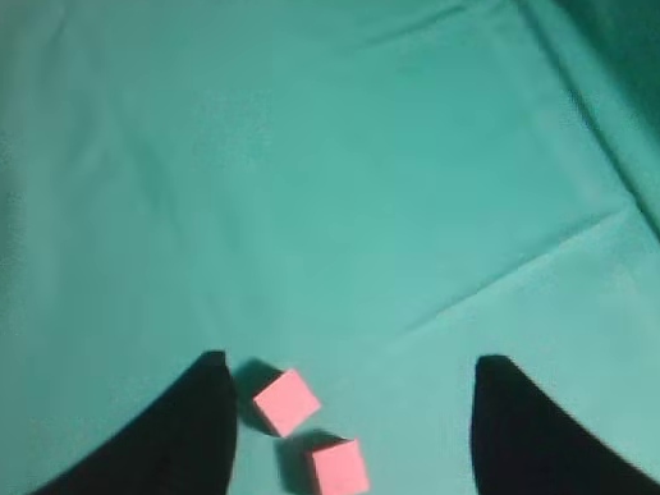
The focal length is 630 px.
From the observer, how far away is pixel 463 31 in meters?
0.57

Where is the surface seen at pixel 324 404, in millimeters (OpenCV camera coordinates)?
(-4, 107, 439)

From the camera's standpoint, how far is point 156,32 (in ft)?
1.65

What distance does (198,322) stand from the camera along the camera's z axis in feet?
1.43

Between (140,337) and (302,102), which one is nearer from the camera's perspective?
(140,337)

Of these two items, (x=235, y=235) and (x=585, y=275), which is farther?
(x=585, y=275)

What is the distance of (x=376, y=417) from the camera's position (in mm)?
444

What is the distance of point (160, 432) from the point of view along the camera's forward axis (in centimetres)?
8.8

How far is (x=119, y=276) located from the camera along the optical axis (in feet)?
1.43

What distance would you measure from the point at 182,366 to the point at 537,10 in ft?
1.50

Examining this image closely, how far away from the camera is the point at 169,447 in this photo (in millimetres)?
85

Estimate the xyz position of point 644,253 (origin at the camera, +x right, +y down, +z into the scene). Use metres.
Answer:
(0.275, 0.006, 0.544)

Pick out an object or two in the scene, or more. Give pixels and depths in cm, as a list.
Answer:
- pink cube (287,402): 40.5 cm

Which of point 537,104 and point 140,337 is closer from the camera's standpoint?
point 140,337

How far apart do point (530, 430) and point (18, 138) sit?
452 millimetres

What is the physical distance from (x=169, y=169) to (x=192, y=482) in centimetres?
39.6

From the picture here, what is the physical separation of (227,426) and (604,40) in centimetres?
56.8

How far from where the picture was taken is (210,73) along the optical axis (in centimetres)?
50.1
